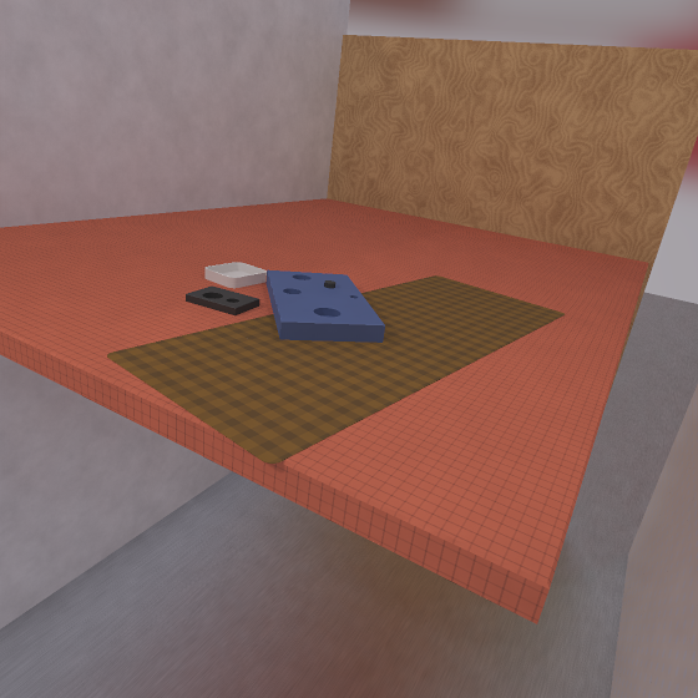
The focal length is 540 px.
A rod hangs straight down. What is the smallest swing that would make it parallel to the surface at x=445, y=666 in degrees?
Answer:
90
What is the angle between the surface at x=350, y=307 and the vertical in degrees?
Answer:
90
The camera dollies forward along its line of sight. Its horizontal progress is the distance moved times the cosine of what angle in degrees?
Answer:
22
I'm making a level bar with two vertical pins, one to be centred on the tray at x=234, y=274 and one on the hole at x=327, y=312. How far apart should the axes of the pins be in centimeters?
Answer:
20
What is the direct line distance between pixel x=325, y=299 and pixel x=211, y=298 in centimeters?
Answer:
14
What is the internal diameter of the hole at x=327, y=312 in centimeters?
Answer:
3
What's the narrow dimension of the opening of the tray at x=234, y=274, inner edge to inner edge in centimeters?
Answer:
6
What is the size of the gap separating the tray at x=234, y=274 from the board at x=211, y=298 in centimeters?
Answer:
3
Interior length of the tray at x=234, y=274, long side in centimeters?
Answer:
6
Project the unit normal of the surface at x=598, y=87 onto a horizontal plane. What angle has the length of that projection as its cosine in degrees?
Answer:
0
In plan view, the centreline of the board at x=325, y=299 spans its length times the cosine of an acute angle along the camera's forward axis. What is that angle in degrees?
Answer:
15
